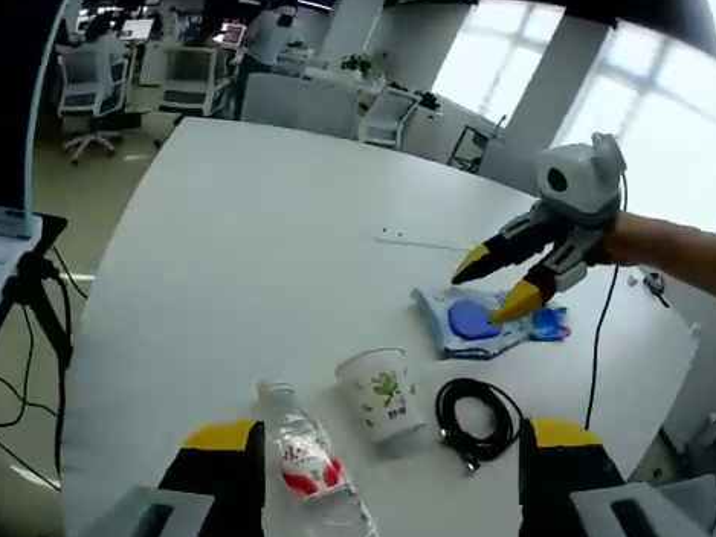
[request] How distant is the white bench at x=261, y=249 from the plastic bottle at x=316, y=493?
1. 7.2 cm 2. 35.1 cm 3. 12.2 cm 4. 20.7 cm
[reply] 2
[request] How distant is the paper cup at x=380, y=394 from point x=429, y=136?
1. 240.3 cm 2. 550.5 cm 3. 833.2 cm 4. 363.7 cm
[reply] 4
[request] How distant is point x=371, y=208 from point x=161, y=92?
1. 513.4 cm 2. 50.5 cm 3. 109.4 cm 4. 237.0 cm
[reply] 4
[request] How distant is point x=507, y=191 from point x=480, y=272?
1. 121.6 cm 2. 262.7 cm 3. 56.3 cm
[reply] 1
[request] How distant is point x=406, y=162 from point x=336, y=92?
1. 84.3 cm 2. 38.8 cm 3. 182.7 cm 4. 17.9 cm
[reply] 2
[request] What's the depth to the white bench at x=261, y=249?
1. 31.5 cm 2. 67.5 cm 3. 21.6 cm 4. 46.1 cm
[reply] 4
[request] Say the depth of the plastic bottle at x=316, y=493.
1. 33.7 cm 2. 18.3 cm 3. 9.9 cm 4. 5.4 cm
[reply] 2
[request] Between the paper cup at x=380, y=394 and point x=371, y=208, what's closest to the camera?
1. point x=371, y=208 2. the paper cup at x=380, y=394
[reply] 2
